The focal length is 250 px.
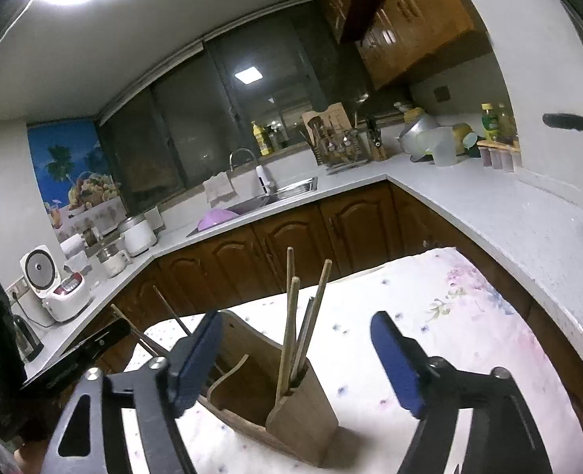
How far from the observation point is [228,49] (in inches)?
59.11

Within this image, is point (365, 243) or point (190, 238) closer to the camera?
point (365, 243)

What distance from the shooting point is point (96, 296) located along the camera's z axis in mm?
1016

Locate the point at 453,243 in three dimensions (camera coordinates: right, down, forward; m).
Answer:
(0.401, 0.011, 0.514)

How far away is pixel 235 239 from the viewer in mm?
1280

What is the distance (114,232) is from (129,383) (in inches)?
88.08

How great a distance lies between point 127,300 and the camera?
108.3cm

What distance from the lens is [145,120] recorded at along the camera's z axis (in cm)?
176.1

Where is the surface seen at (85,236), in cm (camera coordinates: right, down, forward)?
(-158.5, -2.5, 138.6)

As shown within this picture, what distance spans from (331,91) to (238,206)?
108.2 centimetres

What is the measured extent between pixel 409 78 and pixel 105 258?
2191 mm

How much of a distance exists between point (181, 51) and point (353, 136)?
159.3 centimetres

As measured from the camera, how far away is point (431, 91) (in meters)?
1.16

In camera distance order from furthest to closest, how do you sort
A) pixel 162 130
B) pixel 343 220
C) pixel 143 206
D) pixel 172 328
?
1. pixel 143 206
2. pixel 162 130
3. pixel 343 220
4. pixel 172 328

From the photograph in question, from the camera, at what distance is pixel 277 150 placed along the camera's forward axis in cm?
164.0

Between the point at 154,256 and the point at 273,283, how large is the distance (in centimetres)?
77.5

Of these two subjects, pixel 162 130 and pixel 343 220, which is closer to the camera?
pixel 343 220

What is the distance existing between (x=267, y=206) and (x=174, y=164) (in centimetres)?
118.8

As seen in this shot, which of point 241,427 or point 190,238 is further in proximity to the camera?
point 190,238

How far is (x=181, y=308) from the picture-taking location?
58.09 inches

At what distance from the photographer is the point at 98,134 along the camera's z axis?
1.71 metres

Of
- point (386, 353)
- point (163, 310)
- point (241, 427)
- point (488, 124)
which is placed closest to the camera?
point (386, 353)

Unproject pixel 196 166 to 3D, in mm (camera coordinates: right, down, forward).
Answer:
(-793, -591, 1882)
